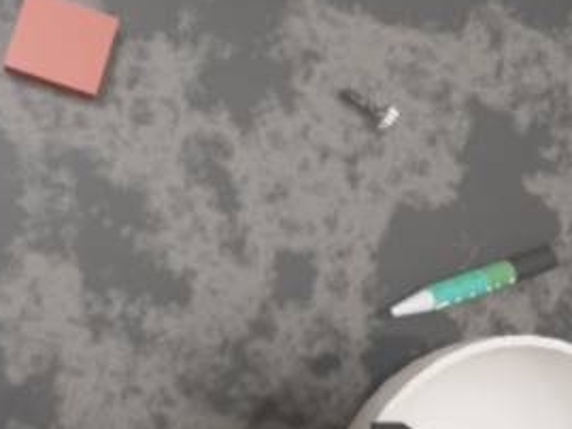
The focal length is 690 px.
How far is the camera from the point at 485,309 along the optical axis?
1.025ft

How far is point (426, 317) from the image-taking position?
302mm

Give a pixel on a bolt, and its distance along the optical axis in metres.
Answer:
(371, 107), 0.285 metres

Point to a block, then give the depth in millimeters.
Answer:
(60, 45), 235 millimeters

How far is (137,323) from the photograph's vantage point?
259mm

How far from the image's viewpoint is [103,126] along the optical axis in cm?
25.5

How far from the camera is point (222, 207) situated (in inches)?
10.67

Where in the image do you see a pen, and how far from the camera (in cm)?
(485, 279), 30.0 cm

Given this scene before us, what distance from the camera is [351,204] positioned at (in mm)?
291

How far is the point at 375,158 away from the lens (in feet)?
0.966

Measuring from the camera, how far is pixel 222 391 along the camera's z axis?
27.1 cm
